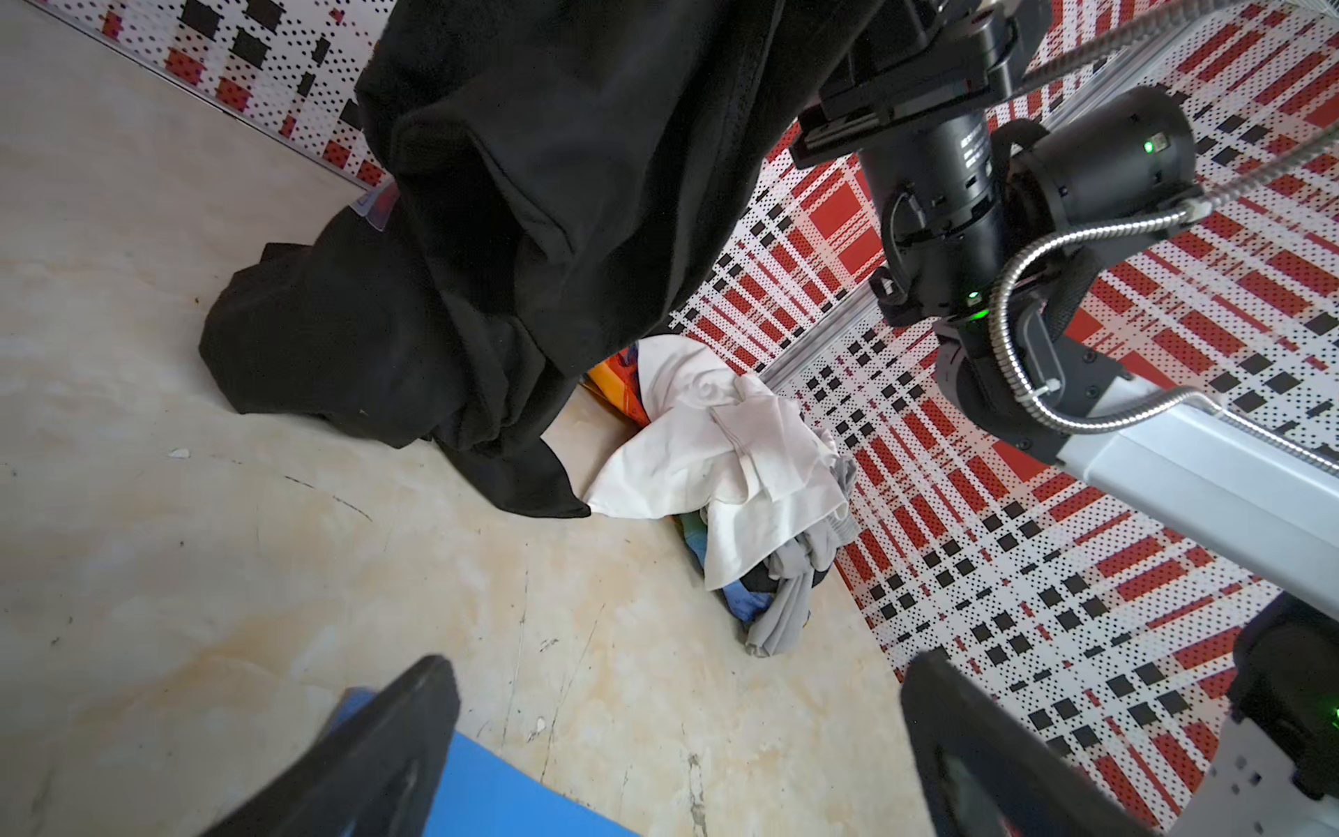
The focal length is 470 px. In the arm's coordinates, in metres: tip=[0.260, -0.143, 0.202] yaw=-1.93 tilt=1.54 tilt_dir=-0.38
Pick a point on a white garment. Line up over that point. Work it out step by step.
White garment: pixel (727, 455)
Going straight down, the gripper lands: below the image
Gap right in the image ≈ 0.152 m
Gap up in the image ≈ 0.335 m
Image right, in the arm's axes = (cos(yaw), sin(yaw)) = (cos(-1.93), sin(-1.93)) = (-0.352, -0.936)
Image up, in the arm's axes = (-sin(yaw), cos(yaw)) = (0.936, -0.352)
Move = gap right × image right + gap up × image up = 0.152 × (-0.352, -0.936) + 0.335 × (0.936, -0.352) = (0.260, -0.260) m
Target = tip + move = (0.260, -0.143) + (0.260, -0.260) = (0.520, -0.403) m
Distance to move = √(0.260² + (-0.260)²) = 0.368 m
Lined up already (within 0.02 m)? 0.368 ≥ 0.02, so no
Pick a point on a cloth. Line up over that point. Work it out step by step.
Cloth: pixel (406, 315)
Going straight down, the gripper lands: below the image
Gap right in the image ≈ -0.111 m
Gap up in the image ≈ 0.172 m
Image right, in the arm's axes = (cos(yaw), sin(yaw)) = (cos(-1.93), sin(-1.93)) = (-0.352, -0.936)
Image up, in the arm's axes = (-sin(yaw), cos(yaw)) = (0.936, -0.352)
Move = gap right × image right + gap up × image up = -0.111 × (-0.352, -0.936) + 0.172 × (0.936, -0.352) = (0.200, 0.043) m
Target = tip + move = (0.260, -0.143) + (0.200, 0.043) = (0.460, -0.100) m
Distance to move = √(0.200² + 0.043²) = 0.205 m
Lined up already (within 0.02 m)? 0.205 ≥ 0.02, so no
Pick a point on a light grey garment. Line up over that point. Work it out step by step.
Light grey garment: pixel (806, 553)
Going straight down, the gripper lands: below the image
Gap right in the image ≈ 0.256 m
Gap up in the image ≈ 0.282 m
Image right, in the arm's axes = (cos(yaw), sin(yaw)) = (cos(-1.93), sin(-1.93)) = (-0.352, -0.936)
Image up, in the arm's axes = (-sin(yaw), cos(yaw)) = (0.936, -0.352)
Move = gap right × image right + gap up × image up = 0.256 × (-0.352, -0.936) + 0.282 × (0.936, -0.352) = (0.174, -0.339) m
Target = tip + move = (0.260, -0.143) + (0.174, -0.339) = (0.434, -0.482) m
Distance to move = √(0.174² + (-0.339)²) = 0.381 m
Lined up already (within 0.02 m)? 0.381 ≥ 0.02, so no
